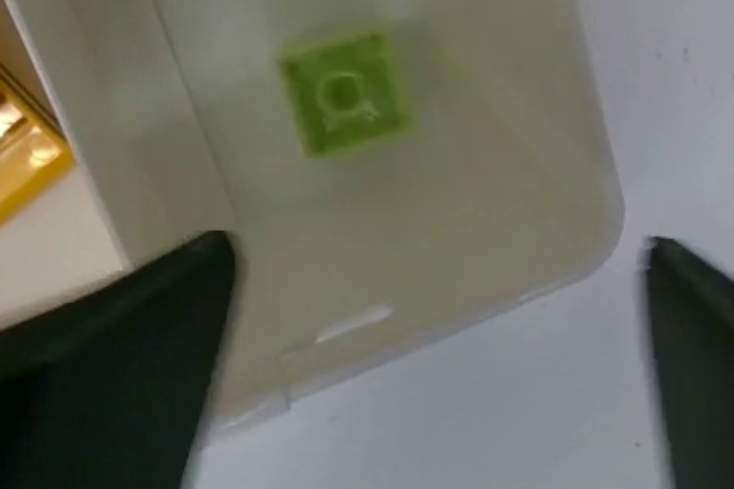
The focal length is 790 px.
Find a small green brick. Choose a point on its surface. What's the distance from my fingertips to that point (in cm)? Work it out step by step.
Where the fingertips would meet: pixel (427, 253), depth ≈ 14.9 cm
Small green brick: pixel (341, 87), depth ≈ 23.8 cm
Ahead = object depth - fingertip depth = 23.8 - 14.9 = 8.9 cm
Right of the fingertips ≈ -2.9 cm
Down from the fingertips ≈ -4.0 cm
Distance = √(ahead² + right² + down²) = √(8.9² + (-2.9)² + (-4.0)²) = 10.2 cm
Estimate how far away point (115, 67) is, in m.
0.22
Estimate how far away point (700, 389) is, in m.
0.11
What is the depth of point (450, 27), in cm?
25.1
